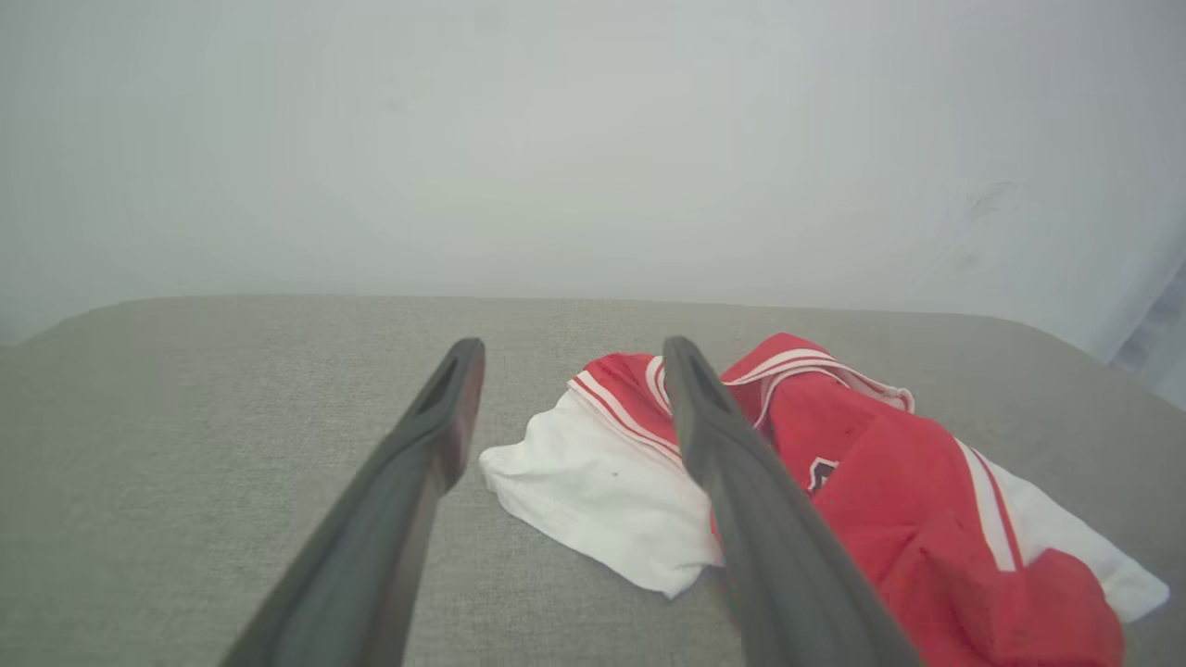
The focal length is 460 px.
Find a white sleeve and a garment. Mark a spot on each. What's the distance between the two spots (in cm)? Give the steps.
White sleeve: pixel (595, 489), depth ≈ 22.9 cm
Garment: pixel (878, 480), depth ≈ 19.3 cm
Gap in the image plane ≈ 12.4 cm
Depth gap = 22.9 − 19.3 = 3.6 cm
Straight-line distance = √(gap in the image plane² + depth gap²) = √(12.4² + 3.6²) = 12.9 cm
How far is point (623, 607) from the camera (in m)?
0.201
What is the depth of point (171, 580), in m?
0.191
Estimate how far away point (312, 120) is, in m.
0.504
